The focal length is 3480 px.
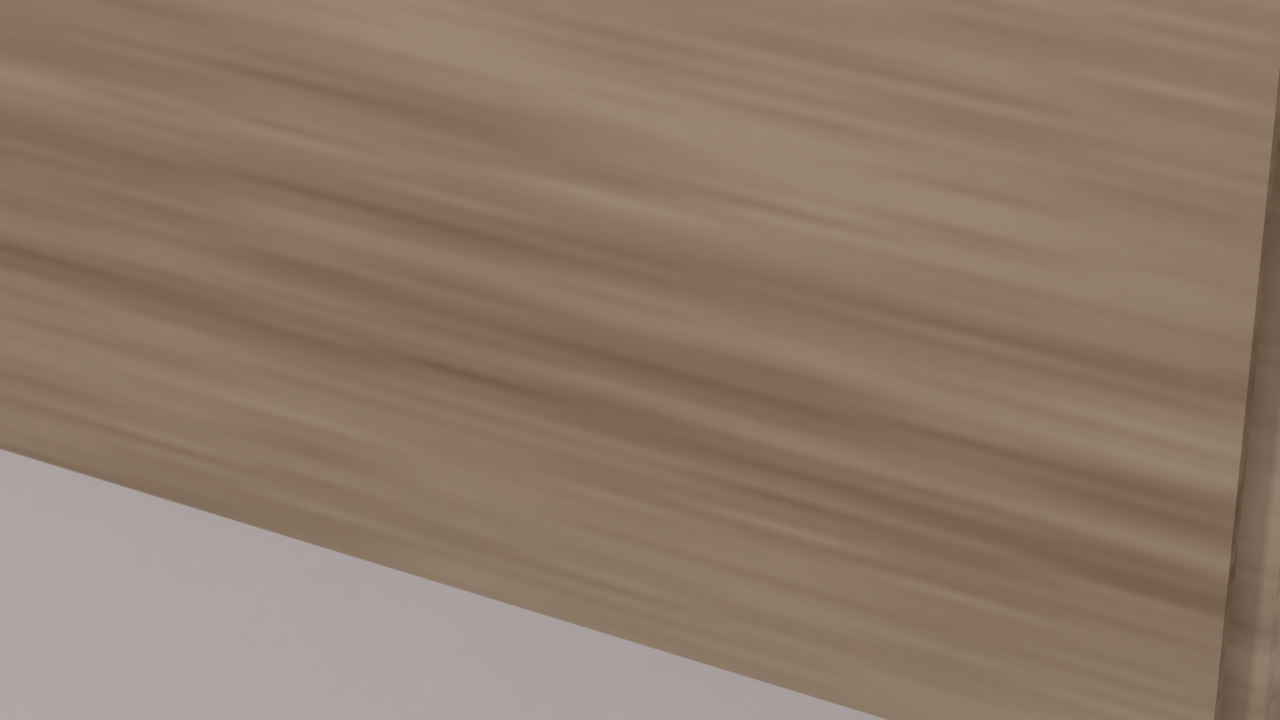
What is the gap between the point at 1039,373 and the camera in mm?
560

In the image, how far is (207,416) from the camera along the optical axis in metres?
0.655

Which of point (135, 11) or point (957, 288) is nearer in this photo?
point (957, 288)

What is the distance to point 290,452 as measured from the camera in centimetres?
64.9

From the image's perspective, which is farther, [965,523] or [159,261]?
[159,261]

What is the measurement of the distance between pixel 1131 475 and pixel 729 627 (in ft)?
0.293

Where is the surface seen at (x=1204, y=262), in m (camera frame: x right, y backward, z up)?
(0.087, -0.536, 0.015)

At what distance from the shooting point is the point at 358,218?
2.017ft

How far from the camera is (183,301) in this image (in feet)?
2.115

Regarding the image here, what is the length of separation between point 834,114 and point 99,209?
0.519 feet

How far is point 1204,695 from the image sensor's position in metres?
0.574

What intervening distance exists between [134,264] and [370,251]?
0.179ft

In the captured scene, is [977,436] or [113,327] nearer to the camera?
[977,436]

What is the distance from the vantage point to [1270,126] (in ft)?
1.706

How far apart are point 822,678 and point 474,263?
9.5 cm

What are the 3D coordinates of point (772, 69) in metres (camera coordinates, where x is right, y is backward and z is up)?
(0.021, -0.558, 0.047)

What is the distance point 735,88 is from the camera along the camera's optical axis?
1.848 ft

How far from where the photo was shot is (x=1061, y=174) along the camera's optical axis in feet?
1.776

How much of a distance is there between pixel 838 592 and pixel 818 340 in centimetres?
4.9

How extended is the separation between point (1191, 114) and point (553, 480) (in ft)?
0.490

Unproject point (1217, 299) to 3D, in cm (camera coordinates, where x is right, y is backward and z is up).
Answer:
(8.9, -53.8, 0.9)
